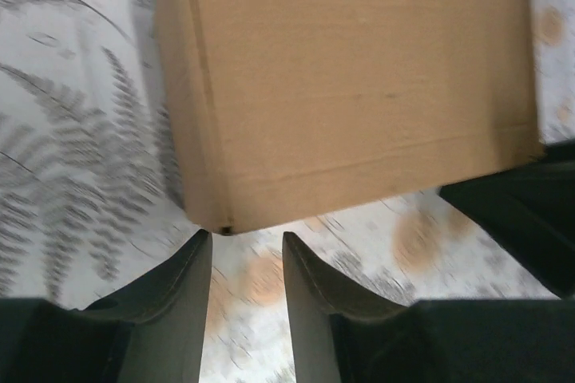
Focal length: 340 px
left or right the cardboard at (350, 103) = right
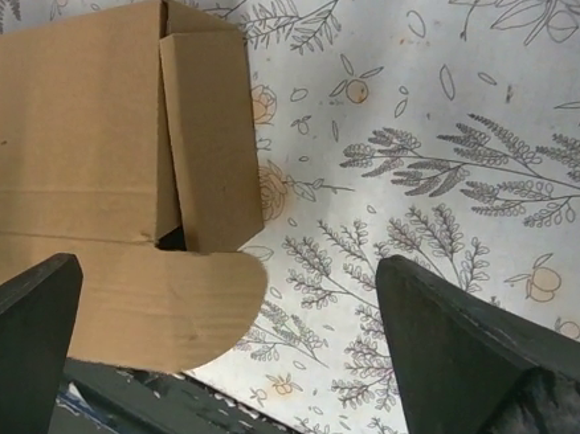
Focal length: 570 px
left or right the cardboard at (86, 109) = left
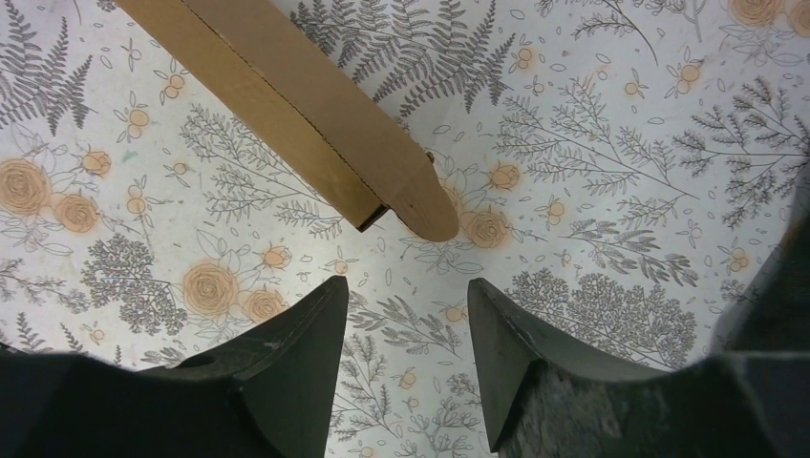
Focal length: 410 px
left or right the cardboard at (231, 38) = left
